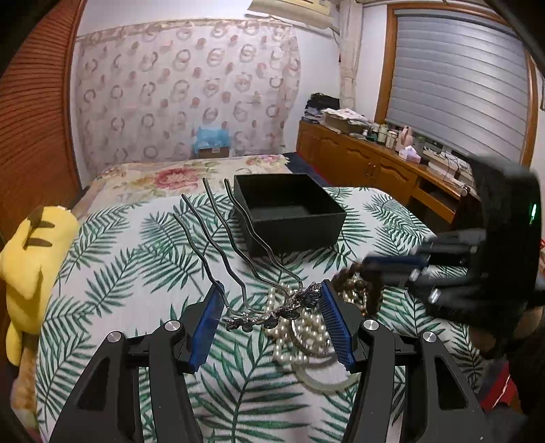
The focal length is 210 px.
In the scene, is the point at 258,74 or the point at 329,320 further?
the point at 258,74

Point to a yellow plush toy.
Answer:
[31, 272]

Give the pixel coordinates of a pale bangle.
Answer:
(319, 385)

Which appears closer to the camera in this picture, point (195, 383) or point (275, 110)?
point (195, 383)

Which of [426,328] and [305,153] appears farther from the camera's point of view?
[305,153]

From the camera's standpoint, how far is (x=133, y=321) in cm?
16.4

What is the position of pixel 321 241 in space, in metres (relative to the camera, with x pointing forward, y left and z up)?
(0.278, -0.067, -0.013)

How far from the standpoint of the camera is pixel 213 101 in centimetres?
170.0

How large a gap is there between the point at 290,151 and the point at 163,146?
1417 mm

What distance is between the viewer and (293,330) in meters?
0.169

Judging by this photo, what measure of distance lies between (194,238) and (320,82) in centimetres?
244.6

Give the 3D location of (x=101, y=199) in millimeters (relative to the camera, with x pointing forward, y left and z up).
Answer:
(752, 821, 154)

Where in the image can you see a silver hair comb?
(259, 318)

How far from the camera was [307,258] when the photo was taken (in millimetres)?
269

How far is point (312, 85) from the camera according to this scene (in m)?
1.897

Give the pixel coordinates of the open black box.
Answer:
[296,235]

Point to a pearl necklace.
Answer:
(307, 327)

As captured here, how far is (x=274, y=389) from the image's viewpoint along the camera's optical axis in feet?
0.451

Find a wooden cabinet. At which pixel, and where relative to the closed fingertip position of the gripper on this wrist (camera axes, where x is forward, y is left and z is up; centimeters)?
(358, 163), offset (140.3, -69.7, 58.3)

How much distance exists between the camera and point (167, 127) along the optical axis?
65.22 inches

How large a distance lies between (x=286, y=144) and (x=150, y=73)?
1691 mm

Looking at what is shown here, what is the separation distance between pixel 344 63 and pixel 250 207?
227.4 centimetres

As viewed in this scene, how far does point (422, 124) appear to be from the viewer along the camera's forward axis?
1.284m
